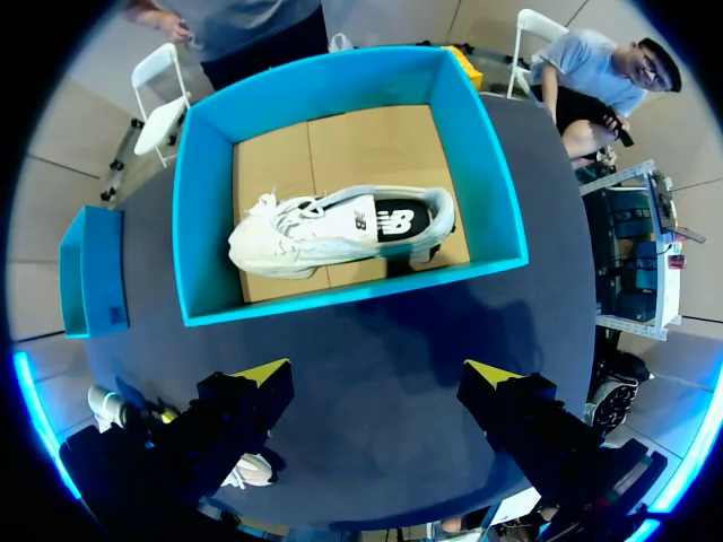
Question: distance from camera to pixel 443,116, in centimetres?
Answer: 29.3 cm

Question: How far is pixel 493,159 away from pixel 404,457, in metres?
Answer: 0.489 m

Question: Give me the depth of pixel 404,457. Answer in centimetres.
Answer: 34.8 cm

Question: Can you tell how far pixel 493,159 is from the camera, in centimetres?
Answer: 21.3 cm

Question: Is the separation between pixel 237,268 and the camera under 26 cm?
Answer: Nope

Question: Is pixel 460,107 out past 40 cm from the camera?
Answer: Nope

